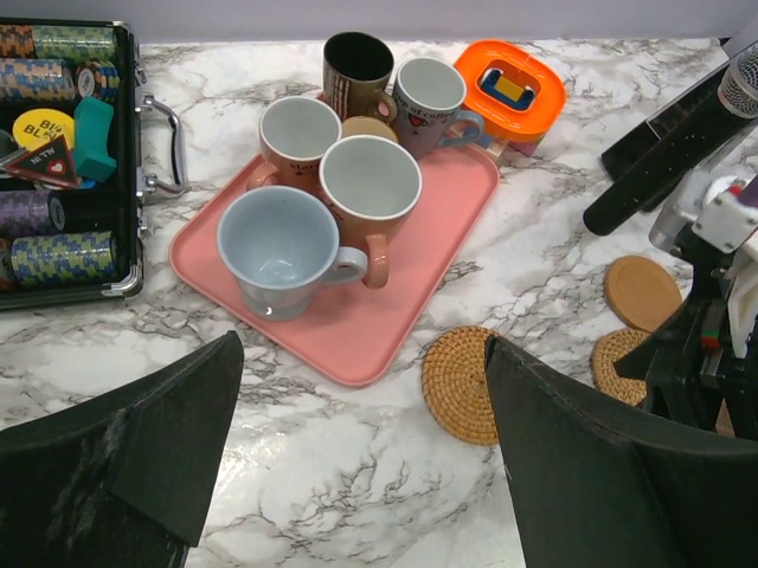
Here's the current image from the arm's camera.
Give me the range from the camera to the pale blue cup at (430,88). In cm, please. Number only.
45.8
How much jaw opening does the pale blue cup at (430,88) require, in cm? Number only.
7.8
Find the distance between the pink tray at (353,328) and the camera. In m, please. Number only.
0.418
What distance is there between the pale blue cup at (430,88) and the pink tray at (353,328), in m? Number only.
0.249
